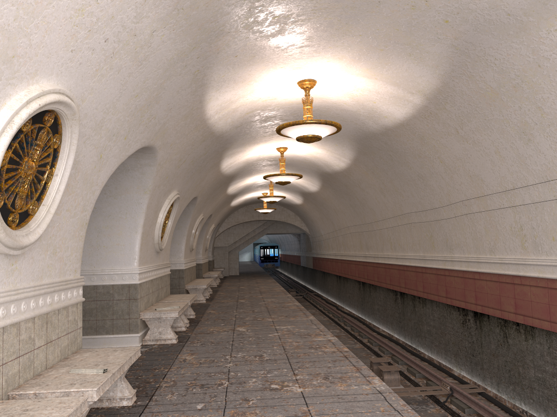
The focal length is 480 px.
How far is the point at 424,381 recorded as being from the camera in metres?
8.75

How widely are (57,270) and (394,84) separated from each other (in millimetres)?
5096

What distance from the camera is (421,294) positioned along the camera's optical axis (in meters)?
10.7

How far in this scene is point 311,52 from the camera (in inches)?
249

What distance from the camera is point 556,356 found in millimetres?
6249

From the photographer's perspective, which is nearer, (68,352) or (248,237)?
(68,352)

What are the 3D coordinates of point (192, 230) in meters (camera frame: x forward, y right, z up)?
(14.63, -2.61, -0.67)

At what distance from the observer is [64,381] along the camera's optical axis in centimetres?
361

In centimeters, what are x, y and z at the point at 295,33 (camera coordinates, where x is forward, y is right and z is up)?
(568, 20, 206)

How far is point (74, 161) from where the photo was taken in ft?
13.9

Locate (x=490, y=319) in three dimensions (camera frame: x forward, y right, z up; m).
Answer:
(7.90, 3.48, -1.82)

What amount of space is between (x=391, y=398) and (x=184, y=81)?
4028 millimetres

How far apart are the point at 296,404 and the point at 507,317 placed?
13.9 ft

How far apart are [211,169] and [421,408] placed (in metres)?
6.65

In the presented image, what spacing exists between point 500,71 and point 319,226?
17.5 metres

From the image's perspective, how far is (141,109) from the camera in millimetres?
5150

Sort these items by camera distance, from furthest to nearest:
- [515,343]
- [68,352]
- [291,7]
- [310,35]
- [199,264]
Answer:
[199,264], [515,343], [310,35], [291,7], [68,352]

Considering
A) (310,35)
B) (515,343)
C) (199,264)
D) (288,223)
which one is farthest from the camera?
(288,223)

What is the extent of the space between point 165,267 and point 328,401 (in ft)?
20.8

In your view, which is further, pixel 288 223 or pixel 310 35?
pixel 288 223

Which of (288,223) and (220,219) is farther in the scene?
(288,223)

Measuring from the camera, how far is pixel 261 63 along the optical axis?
6320mm

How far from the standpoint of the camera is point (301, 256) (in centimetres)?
3249
